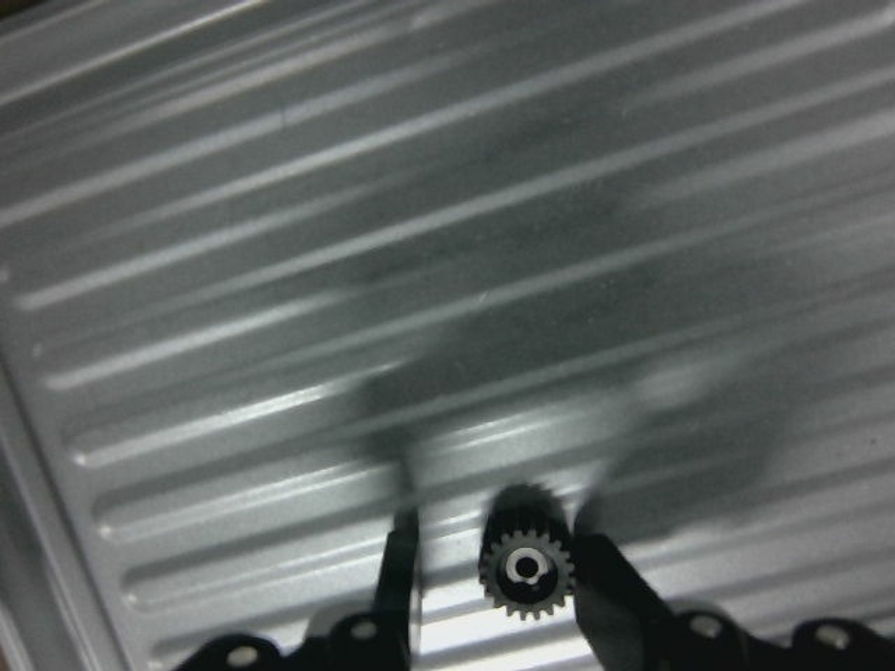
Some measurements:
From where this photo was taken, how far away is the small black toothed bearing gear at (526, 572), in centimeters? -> I'd estimate 14.8 cm.
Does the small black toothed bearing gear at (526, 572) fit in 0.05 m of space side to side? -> yes
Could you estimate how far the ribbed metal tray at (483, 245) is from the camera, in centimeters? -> Close to 14.2 cm.
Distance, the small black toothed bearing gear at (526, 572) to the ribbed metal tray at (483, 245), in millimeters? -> Somewhere around 75 mm.
